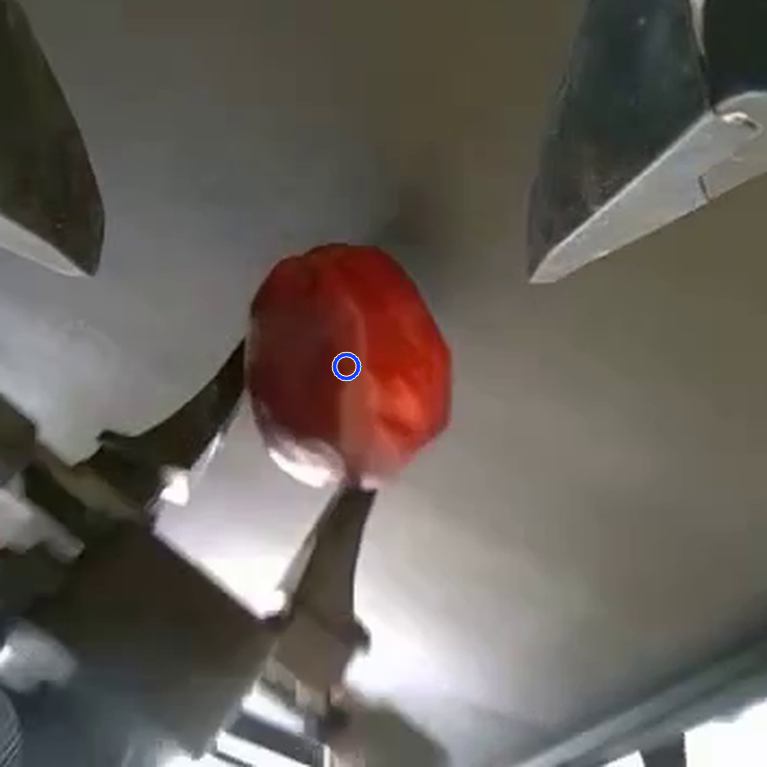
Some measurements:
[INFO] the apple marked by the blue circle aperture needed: 6.7 cm
